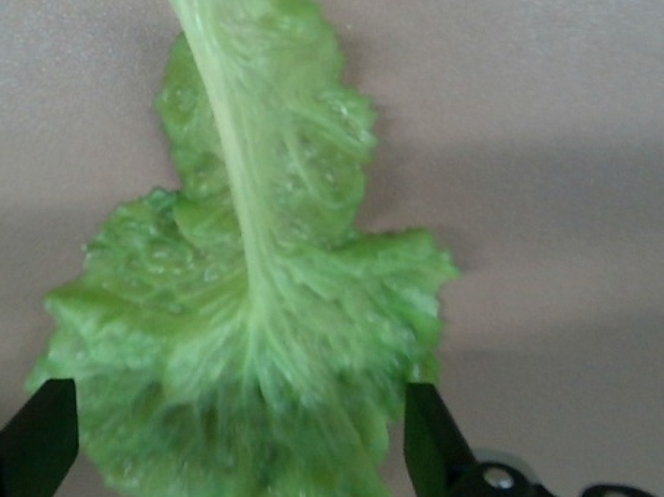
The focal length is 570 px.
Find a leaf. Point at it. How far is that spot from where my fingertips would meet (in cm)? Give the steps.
Where the fingertips would meet: pixel (245, 395), depth ~ 16.4 cm
Leaf: pixel (250, 319), depth ~ 14.8 cm
Forward = object depth - fingertip depth = 14.8 - 16.4 = -1.6 cm
Right of the fingertips ~ 0.2 cm
Down from the fingertips ~ -2.6 cm
Straight-line distance = sqrt(forward**2 + right**2 + down**2) = sqrt((-1.6)**2 + 0.2**2 + (-2.6)**2) = 3.1 cm
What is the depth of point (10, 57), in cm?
16.3
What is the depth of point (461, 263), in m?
0.165
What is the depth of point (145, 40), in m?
0.160
